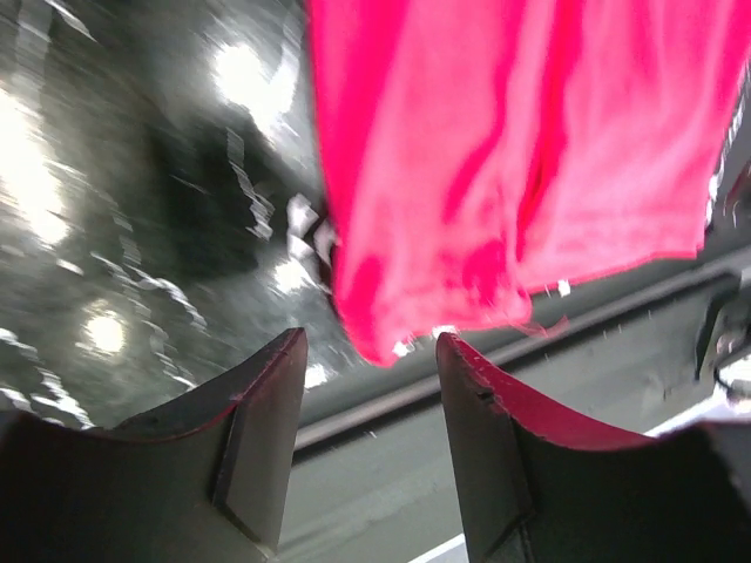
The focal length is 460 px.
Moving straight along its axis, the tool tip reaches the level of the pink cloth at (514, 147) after 8.4 cm.
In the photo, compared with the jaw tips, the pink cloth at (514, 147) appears higher.
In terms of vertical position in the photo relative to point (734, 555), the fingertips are further up.
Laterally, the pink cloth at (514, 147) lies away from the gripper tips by 5.8 cm to the right.
